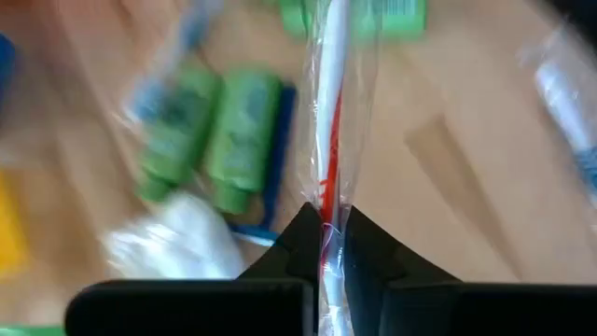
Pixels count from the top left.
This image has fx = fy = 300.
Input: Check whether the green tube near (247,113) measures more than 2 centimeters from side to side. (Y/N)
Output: Y
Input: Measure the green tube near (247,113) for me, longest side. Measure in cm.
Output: 9.5 centimeters
